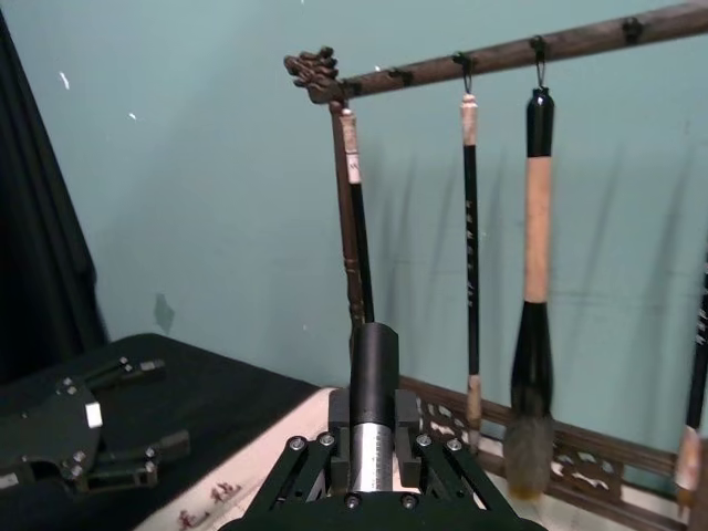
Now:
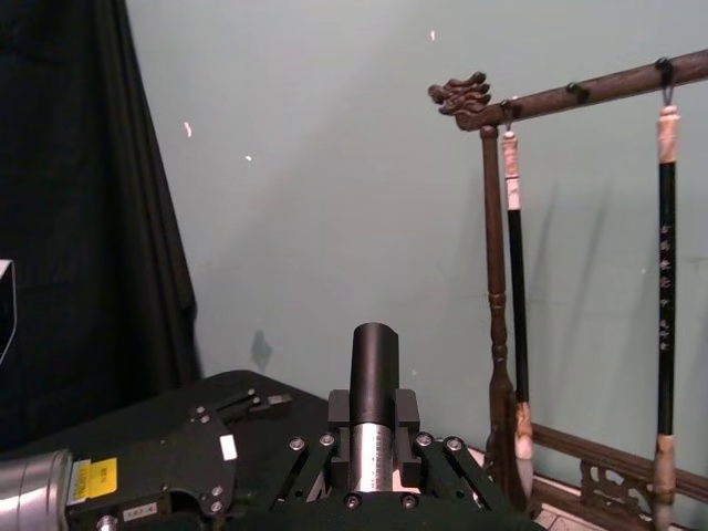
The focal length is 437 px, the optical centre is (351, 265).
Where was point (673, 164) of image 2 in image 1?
[473, 147]
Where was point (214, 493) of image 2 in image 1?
[76, 459]
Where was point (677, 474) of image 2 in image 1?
[484, 404]
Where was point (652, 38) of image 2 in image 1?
[486, 19]
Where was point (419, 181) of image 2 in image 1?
[298, 146]
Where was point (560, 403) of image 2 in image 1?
[423, 349]
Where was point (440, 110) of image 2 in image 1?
[295, 82]
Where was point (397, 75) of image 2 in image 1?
[272, 37]
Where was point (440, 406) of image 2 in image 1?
[327, 358]
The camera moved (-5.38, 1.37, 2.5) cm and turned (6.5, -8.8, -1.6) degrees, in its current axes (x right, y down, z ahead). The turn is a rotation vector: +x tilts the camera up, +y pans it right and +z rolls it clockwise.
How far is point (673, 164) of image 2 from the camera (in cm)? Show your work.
In image 1: (473, 147)
Lens distortion: small
Without the rotation = (473, 147) rotated by (-6.5, 8.8, 1.6) degrees = (548, 198)
Disparity in x = 548 − 673 = -125 px
Pixels from centre = 548 − 351 = 197 px
Depth = (focal length × move right − pixels from centre × move ahead) ÷ disparity = (437 × (-5.38) − 197 × 2.5) ÷ (-125) = (-2351.06 − 492.5) ÷ (-125) = -2843.56 ÷ (-125) = 22.7 cm
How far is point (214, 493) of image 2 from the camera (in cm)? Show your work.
In image 1: (76, 459)
Lens distortion: small
Without the rotation = (76, 459) rotated by (-6.5, 8.8, 1.6) degrees = (144, 496)
Disparity in x = 144 − 214 = -70 px
Pixels from centre = 144 − 351 = -207 px
Depth = (focal length × move right − pixels from centre × move ahead) ÷ disparity = (437 × (-5.38) − (-207) × 2.5) ÷ (-70) = (-2351.06 − (-517.5)) ÷ (-70) = -1833.56 ÷ (-70) = 26.2 cm
